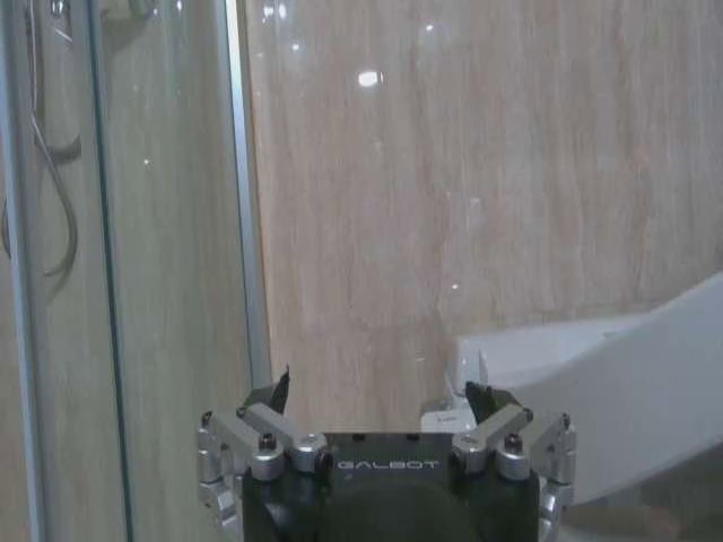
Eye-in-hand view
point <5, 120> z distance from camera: 0.31 m
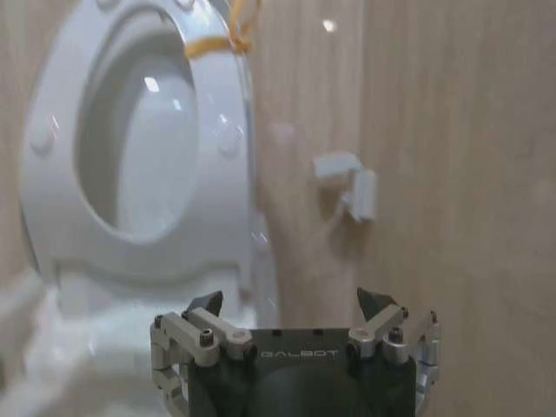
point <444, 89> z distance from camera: 0.44 m
